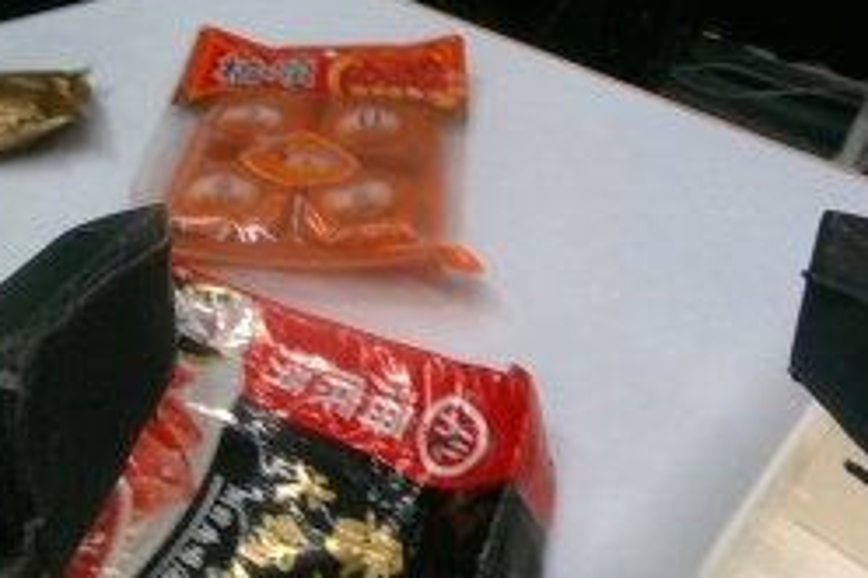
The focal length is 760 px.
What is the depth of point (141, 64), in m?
0.530
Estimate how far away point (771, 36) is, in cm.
213.8
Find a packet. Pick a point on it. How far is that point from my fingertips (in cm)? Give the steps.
Where the fingertips would meet: pixel (467, 257), depth ≈ 11.2 cm
Packet: pixel (309, 173), depth ≈ 38.9 cm
Ahead = object depth - fingertip depth = 38.9 - 11.2 = 27.7 cm
Right of the fingertips ≈ -5.9 cm
Down from the fingertips ≈ -2.7 cm
Straight-line distance = sqrt(ahead^2 + right^2 + down^2) = sqrt(27.7^2 + (-5.9)^2 + (-2.7)^2) = 28.4 cm
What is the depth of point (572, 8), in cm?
166.4
